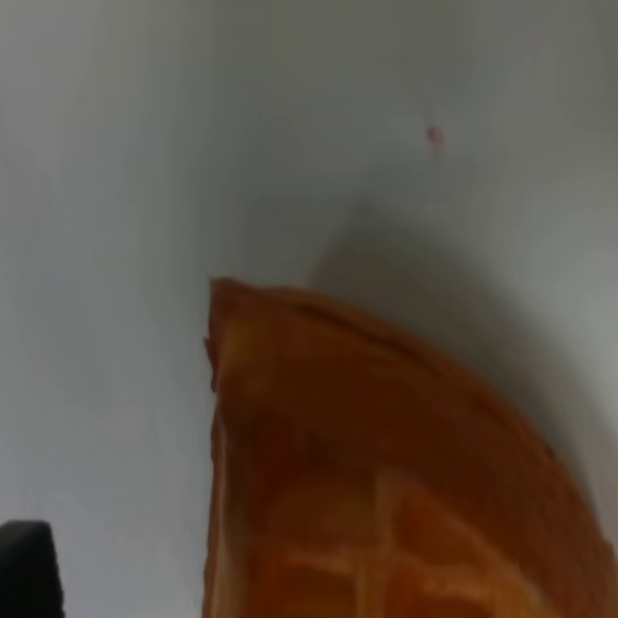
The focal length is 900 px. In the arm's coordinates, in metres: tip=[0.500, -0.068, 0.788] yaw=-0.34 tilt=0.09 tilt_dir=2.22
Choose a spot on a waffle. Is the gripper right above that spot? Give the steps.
Waffle: at (412, 560)
Spot straight below the gripper: (446, 554)
Gap right in the picture ≈ -0.004 m
Gap up in the picture ≈ -0.003 m
Picture right, in the arm's axes = (cos(yaw), sin(yaw)) = (cos(-0.34), sin(-0.34)) = (0.943, -0.333)
Picture up, in the arm's axes = (-sin(yaw), cos(yaw)) = (0.333, 0.943)
Move = gap right · picture right + gap up · picture up = -0.004 · (0.943, -0.333) + (-0.003) · (0.333, 0.943) = (-0.005, -0.001) m
Target = tip + move = (0.500, -0.068) + (-0.005, -0.001) = (0.495, -0.069) m
Length of the move = √((-0.005)² + (-0.001)²) = 0.005 m
Lined up (within 0.02 m)? 0.005 < 0.02, so yes
